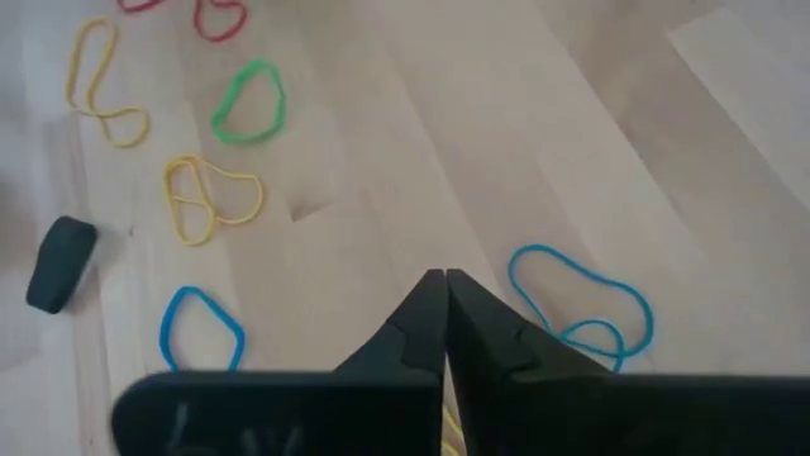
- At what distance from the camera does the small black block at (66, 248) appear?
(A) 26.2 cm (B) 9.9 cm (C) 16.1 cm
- (A)
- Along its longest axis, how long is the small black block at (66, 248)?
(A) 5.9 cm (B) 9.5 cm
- (A)
